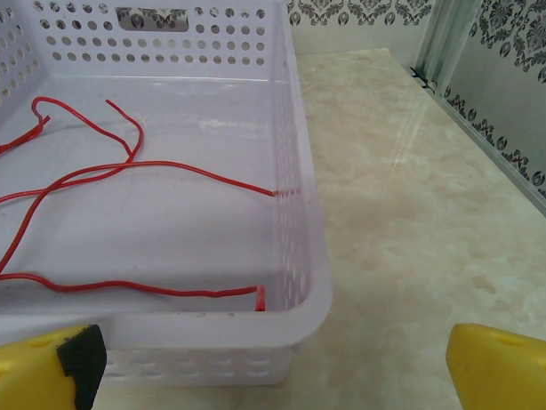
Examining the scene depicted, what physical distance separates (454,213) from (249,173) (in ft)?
0.51

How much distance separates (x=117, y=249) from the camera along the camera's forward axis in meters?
0.21

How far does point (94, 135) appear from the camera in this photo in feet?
0.97

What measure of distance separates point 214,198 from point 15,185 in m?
0.14

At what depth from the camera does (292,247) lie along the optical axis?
0.17 meters

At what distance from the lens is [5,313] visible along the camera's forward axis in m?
0.18

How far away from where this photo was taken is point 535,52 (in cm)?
33.4

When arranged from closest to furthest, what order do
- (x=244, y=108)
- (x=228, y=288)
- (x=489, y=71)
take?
(x=228, y=288), (x=244, y=108), (x=489, y=71)

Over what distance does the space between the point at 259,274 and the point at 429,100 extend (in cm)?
28.7

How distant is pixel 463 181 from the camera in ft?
0.91

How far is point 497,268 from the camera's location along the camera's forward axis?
0.22m

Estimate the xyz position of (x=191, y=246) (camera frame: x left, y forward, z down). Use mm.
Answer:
(51, 218, 26)

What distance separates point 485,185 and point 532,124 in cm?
12.7

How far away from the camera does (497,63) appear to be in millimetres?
379

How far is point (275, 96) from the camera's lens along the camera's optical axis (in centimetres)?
31.2

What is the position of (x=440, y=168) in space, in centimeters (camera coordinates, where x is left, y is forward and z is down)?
(-13.9, 28.9, -3.0)

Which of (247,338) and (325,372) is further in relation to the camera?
(325,372)

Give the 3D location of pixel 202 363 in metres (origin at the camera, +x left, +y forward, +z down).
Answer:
(0.027, 0.130, 0.060)

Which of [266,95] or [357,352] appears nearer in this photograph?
[357,352]

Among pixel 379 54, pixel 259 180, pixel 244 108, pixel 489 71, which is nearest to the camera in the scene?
pixel 259 180

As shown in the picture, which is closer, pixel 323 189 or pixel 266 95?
pixel 323 189

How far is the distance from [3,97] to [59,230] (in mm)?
166

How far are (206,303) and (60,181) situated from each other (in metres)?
0.14
